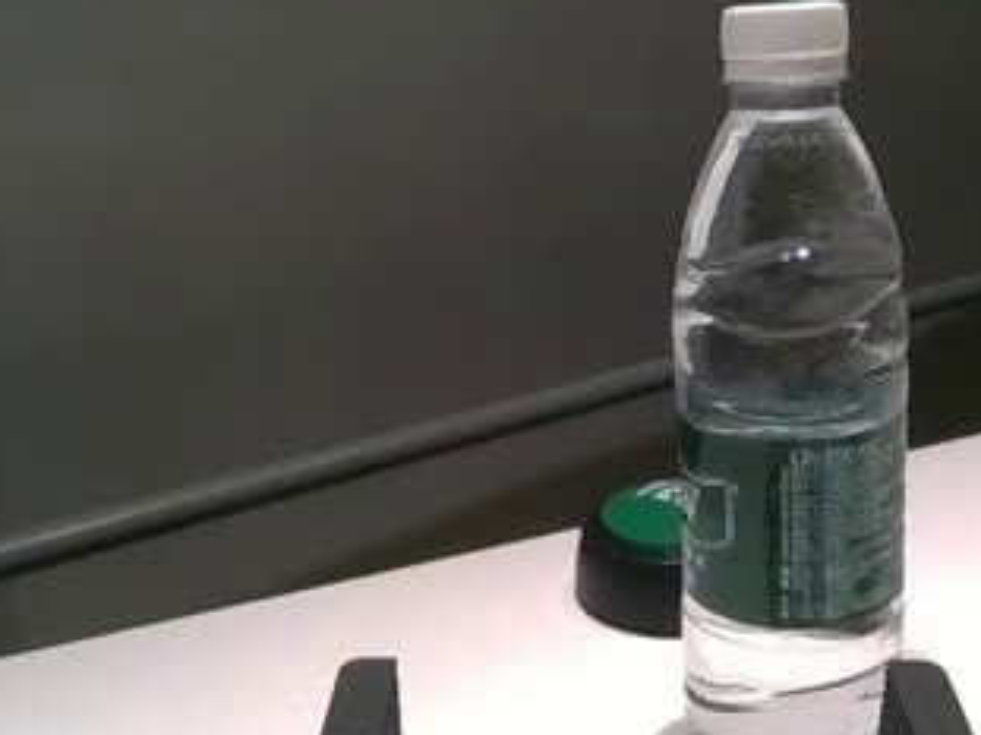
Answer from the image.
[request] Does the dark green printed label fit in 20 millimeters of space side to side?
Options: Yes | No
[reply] No
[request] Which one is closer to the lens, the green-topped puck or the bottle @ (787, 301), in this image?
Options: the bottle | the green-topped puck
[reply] the bottle
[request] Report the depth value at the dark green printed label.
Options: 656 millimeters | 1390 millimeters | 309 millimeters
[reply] 309 millimeters
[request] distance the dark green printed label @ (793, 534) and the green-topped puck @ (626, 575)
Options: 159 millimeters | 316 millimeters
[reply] 159 millimeters
